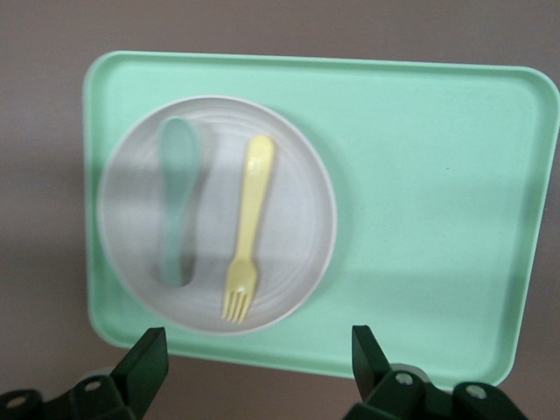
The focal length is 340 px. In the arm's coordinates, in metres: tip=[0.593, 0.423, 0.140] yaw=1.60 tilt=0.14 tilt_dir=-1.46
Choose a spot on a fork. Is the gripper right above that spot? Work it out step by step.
Fork: pixel (259, 155)
Spot straight below the gripper: (290, 260)
Gap right in the picture ≈ -0.023 m
Gap up in the picture ≈ 0.091 m
Picture right, in the arm's axes = (cos(yaw), sin(yaw)) = (cos(1.60), sin(1.60)) = (-0.029, 1.000)
Picture up, in the arm's axes = (-sin(yaw), cos(yaw)) = (-1.000, -0.029)
Move = gap right × picture right + gap up × picture up = -0.023 × (-0.029, 1.000) + 0.091 × (-1.000, -0.029) = (-0.090, -0.026) m
Goal = tip + move = (0.593, 0.423) + (-0.090, -0.026) = (0.503, 0.397) m
Length of the move = √((-0.090)² + (-0.026)²) = 0.094 m
Lined up (within 0.02 m)? 0.094 ≥ 0.02, so no
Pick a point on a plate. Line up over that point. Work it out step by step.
Plate: pixel (296, 234)
Spot straight below the gripper: (290, 260)
Gap right in the picture ≈ 0.006 m
Gap up in the picture ≈ 0.024 m
Picture right, in the arm's axes = (cos(yaw), sin(yaw)) = (cos(1.60), sin(1.60)) = (-0.029, 1.000)
Picture up, in the arm's axes = (-sin(yaw), cos(yaw)) = (-1.000, -0.029)
Move = gap right × picture right + gap up × picture up = 0.006 × (-0.029, 1.000) + 0.024 × (-1.000, -0.029) = (-0.024, 0.005) m
Goal = tip + move = (0.593, 0.423) + (-0.024, 0.005) = (0.569, 0.428) m
Length of the move = √((-0.024)² + 0.005²) = 0.025 m
Lined up to begin with (within 0.02 m)? 0.025 ≥ 0.02, so no
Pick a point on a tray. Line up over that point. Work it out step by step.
Tray: pixel (436, 152)
Spot straight below the gripper: (290, 260)
Gap right in the picture ≈ 0.118 m
Gap up in the picture ≈ 0.091 m
Picture right, in the arm's axes = (cos(yaw), sin(yaw)) = (cos(1.60), sin(1.60)) = (-0.029, 1.000)
Picture up, in the arm's axes = (-sin(yaw), cos(yaw)) = (-1.000, -0.029)
Move = gap right × picture right + gap up × picture up = 0.118 × (-0.029, 1.000) + 0.091 × (-1.000, -0.029) = (-0.094, 0.115) m
Goal = tip + move = (0.593, 0.423) + (-0.094, 0.115) = (0.499, 0.538) m
Length of the move = √((-0.094)² + 0.115²) = 0.149 m
Lined up to begin with (within 0.02 m)? 0.149 ≥ 0.02, so no
